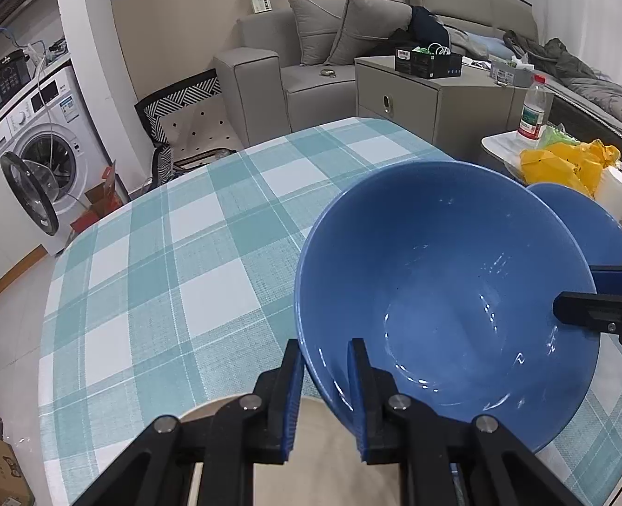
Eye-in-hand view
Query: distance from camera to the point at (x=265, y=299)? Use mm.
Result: Roughly 269 millimetres.
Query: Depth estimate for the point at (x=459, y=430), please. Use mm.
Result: Roughly 64 millimetres.
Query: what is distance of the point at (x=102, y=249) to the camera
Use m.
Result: Roughly 0.364 metres.
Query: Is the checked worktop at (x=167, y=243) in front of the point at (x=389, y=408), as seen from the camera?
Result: No.
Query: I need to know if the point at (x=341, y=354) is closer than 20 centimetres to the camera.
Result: Yes.
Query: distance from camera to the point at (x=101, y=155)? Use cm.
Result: Roughly 102.0 centimetres.
